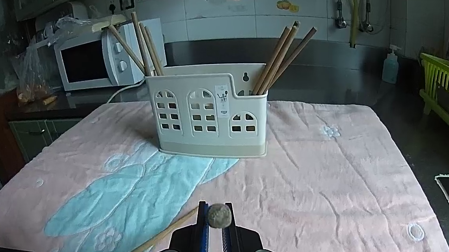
Which way, left or right, should the soap bottle at [390, 65] be pushed, as seen from the camera, to bring it to the middle of the picture? left
Hit the soap bottle at [390, 65] from its left side, as seen in the image: would it move toward the picture's middle? no
